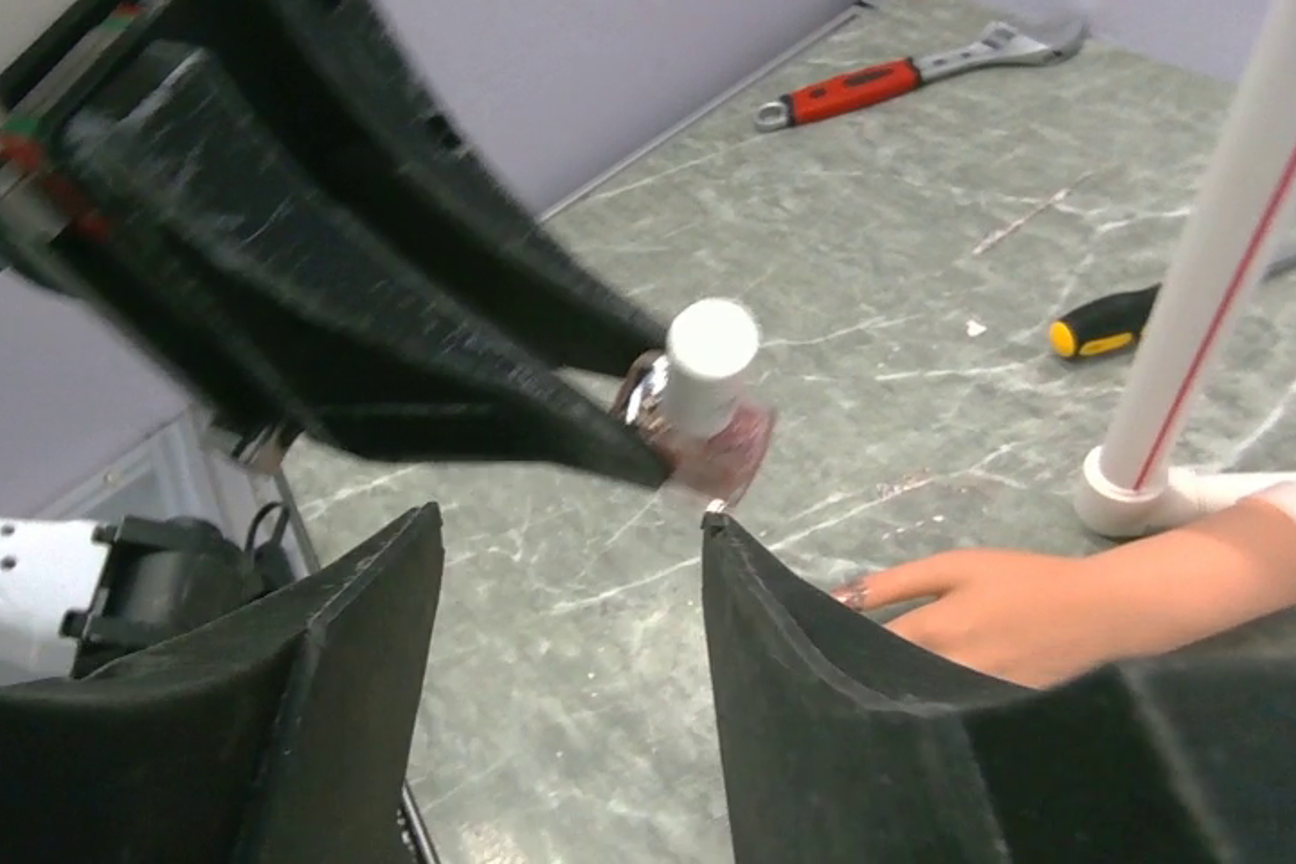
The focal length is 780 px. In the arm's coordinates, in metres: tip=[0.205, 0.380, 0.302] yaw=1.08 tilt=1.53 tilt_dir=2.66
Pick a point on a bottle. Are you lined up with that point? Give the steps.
Bottle: pixel (688, 405)
Where the gripper would land, going straight down: (785, 826)
Gap right in the image ≈ 0.026 m, after correcting for the viewing angle (in raw pixels, the point is left of the landing spot)
Gap up in the image ≈ 0.019 m
Image right, in the arm's axes = (cos(yaw), sin(yaw)) = (cos(1.08), sin(1.08)) = (0.471, 0.882)
Image up, in the arm's axes = (-sin(yaw), cos(yaw)) = (-0.882, 0.471)
Move = gap right · image right + gap up · image up = 0.026 · (0.471, 0.882) + 0.019 · (-0.882, 0.471) = (-0.005, 0.032) m
New position = tip + move = (0.205, 0.380) + (-0.005, 0.032) = (0.200, 0.412) m
Distance to move = √((-0.005)² + 0.032²) = 0.032 m
Lined up (within 0.02 m)? 0.032 ≥ 0.02, so no
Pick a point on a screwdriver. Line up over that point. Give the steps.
Screwdriver: pixel (1102, 324)
Where the gripper would land, going straight down: (785, 826)
Gap right in the image ≈ 0.215 m
Gap up in the image ≈ 0.234 m
Image right, in the arm's axes = (cos(yaw), sin(yaw)) = (cos(1.08), sin(1.08)) = (0.471, 0.882)
Image up, in the arm's axes = (-sin(yaw), cos(yaw)) = (-0.882, 0.471)
Move = gap right · image right + gap up · image up = 0.215 · (0.471, 0.882) + 0.234 · (-0.882, 0.471) = (-0.105, 0.300) m
New position = tip + move = (0.205, 0.380) + (-0.105, 0.300) = (0.100, 0.680) m
Distance to move = √((-0.105)² + 0.300²) = 0.318 m
Lined up before moving (within 0.02 m)? 0.318 ≥ 0.02, so no
